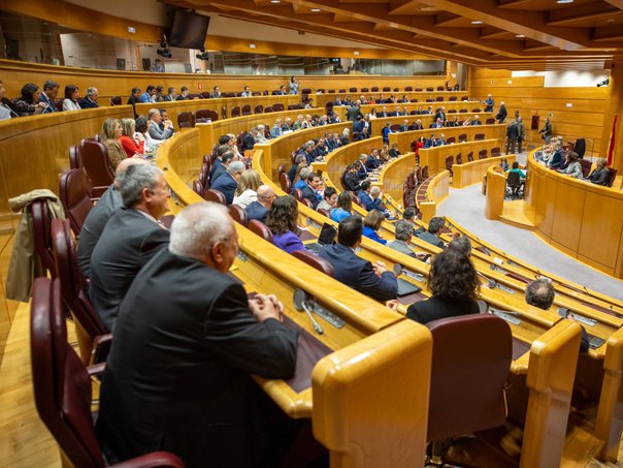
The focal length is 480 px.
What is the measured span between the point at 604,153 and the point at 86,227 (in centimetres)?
1271

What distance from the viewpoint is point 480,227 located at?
9.69 m

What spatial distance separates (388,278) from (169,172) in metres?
2.08

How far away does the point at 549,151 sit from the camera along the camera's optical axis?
10.5 metres

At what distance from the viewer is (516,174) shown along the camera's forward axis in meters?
11.3

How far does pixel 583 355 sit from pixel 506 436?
0.72 metres

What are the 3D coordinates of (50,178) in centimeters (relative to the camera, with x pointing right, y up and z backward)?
(-207, 44, -384)

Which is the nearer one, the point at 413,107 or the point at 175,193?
the point at 175,193

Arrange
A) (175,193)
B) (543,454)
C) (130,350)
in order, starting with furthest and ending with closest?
1. (175,193)
2. (543,454)
3. (130,350)

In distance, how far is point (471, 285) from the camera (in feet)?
6.33

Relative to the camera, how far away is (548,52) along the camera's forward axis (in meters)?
9.68

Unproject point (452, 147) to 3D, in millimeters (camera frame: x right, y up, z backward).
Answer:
(4124, 2535, -13857)

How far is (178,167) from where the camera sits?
5541 millimetres

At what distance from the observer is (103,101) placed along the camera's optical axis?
847 cm

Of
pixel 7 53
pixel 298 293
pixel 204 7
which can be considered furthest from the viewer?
pixel 204 7

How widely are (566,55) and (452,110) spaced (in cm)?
762

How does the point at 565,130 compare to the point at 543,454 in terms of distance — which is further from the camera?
the point at 565,130

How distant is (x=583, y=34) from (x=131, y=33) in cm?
961

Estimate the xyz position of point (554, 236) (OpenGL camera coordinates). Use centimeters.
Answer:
(441, -4, -853)

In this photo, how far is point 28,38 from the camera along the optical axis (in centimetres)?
787

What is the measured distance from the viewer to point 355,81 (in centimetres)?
1866

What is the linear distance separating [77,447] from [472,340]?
117cm
